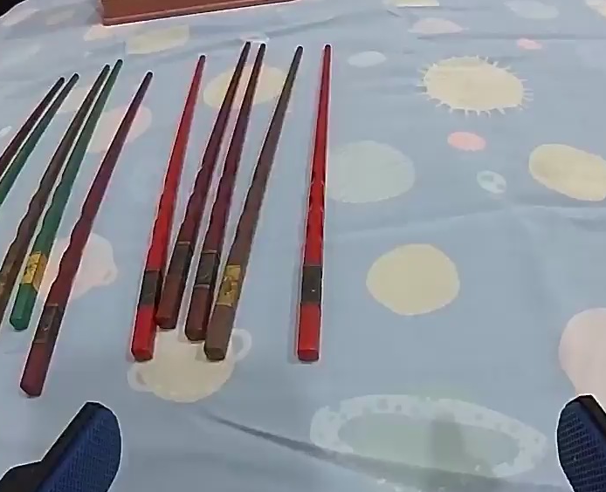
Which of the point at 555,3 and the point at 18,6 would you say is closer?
the point at 555,3

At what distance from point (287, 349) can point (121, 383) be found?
6.2 cm

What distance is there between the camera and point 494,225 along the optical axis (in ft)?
0.73

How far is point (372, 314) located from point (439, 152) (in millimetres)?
105

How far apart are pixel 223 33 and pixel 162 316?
0.866 feet

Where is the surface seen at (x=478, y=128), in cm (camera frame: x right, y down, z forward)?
(9.3, -6.3, 27.3)

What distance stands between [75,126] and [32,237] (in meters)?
0.10

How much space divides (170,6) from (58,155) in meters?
0.22

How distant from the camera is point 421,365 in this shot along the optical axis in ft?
0.58

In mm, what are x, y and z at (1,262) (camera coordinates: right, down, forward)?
(-148, 7, 236)

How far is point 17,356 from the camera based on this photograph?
196 mm

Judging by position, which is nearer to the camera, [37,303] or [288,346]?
[288,346]

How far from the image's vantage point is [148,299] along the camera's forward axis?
0.20 metres

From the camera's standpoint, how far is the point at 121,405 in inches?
7.00

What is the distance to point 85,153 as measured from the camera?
29.2cm

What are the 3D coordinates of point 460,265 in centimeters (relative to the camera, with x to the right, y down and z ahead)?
(6.2, 0.8, 20.8)

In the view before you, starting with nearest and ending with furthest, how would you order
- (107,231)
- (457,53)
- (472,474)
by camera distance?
1. (472,474)
2. (107,231)
3. (457,53)

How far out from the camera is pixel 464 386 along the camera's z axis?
0.558ft

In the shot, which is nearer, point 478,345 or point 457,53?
point 478,345

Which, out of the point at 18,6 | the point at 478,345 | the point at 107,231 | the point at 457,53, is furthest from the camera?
the point at 18,6

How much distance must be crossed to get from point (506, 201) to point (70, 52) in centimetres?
36.6

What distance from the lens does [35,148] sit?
0.30 meters

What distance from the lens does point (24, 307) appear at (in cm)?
20.8
